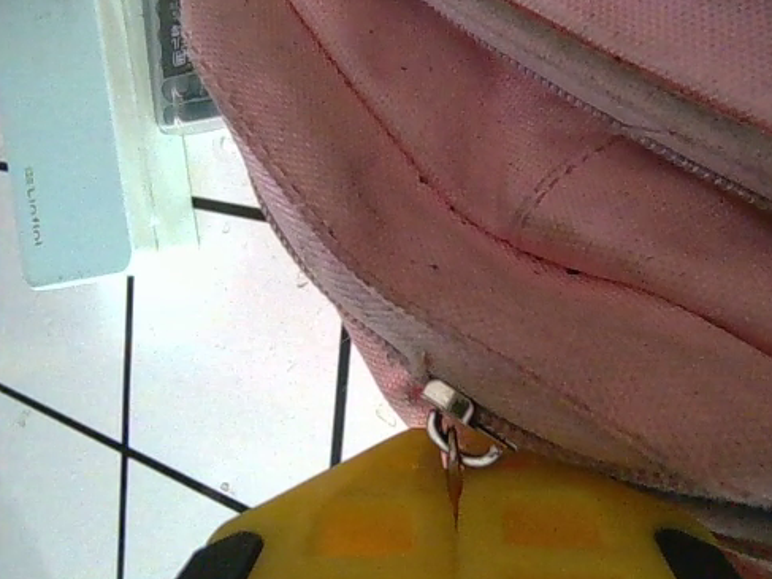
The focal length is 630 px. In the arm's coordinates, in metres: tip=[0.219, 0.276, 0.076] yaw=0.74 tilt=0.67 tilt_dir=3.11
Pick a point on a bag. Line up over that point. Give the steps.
Bag: pixel (687, 299)
Where the gripper would land: (584, 373)
Gap right in the picture ≈ 0.031 m
Gap up in the picture ≈ 0.025 m
Picture right, in the arm's axes = (cos(yaw), sin(yaw)) = (cos(0.74), sin(0.74)) = (0.738, 0.674)
Picture up, in the arm's axes = (-sin(yaw), cos(yaw)) = (-0.674, 0.738)
Move = gap right · picture right + gap up · picture up = 0.031 · (0.738, 0.674) + 0.025 · (-0.674, 0.738) = (0.006, 0.039) m
Target = tip + move = (0.219, 0.276) + (0.006, 0.039) = (0.225, 0.315) m
Distance to move = √(0.006² + 0.039²) = 0.039 m
Lined up before the move (within 0.02 m)? 0.039 ≥ 0.02, so no
